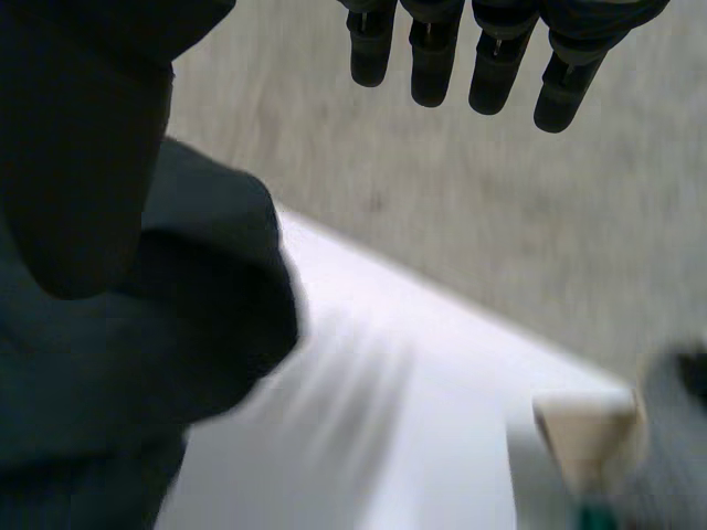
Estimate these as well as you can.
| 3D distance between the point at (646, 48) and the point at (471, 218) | 254 mm |
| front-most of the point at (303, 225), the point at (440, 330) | the point at (440, 330) |
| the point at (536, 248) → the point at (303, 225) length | 310 mm |
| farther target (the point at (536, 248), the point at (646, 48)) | the point at (536, 248) |
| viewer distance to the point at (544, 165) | 518 mm |
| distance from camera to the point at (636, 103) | 472 mm |
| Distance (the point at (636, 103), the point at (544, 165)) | 111 mm |
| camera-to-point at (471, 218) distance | 563 mm |
